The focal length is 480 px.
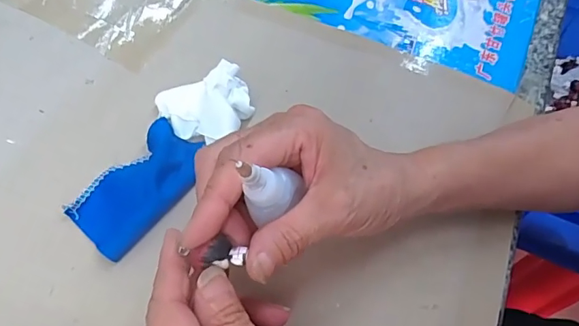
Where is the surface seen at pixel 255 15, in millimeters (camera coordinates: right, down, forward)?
(-31, -134, 432)

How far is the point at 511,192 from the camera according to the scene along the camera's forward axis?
310mm

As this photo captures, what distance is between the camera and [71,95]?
1.240ft

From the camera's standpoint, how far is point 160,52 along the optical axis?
0.398m

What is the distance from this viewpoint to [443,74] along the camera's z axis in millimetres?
412

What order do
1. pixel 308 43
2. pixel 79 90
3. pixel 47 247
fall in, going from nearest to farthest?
pixel 47 247 → pixel 79 90 → pixel 308 43

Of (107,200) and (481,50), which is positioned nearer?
(107,200)

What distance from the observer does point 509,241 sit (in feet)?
1.112

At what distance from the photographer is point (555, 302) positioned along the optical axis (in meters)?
0.767

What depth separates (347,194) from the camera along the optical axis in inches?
9.22

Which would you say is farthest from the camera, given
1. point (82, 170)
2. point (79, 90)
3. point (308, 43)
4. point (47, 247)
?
point (308, 43)

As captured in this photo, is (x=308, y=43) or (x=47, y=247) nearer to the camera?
(x=47, y=247)

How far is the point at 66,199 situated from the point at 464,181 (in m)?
0.256

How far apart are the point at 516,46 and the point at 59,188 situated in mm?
406

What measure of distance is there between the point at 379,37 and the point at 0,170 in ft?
1.060

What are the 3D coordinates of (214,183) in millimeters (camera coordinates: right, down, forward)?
(-35, 10, 225)

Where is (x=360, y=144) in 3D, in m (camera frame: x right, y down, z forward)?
(0.038, -0.010, 0.254)

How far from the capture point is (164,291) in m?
0.208

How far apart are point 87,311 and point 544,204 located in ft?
0.999

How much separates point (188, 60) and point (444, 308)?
0.271 m

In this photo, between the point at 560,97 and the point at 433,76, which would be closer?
the point at 433,76

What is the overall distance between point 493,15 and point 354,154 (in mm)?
300

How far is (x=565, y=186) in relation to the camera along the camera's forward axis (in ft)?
1.059
